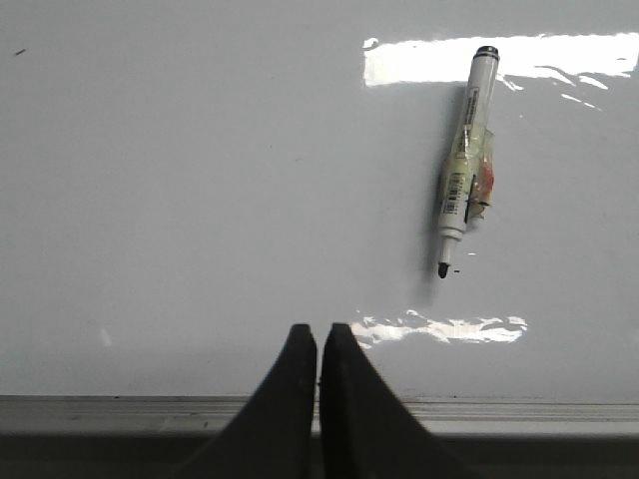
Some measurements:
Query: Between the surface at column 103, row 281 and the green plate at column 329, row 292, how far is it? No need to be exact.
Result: There isn't a green plate in this view.
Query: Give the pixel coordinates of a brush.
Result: There isn't a brush in this view.
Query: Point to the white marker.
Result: column 461, row 175
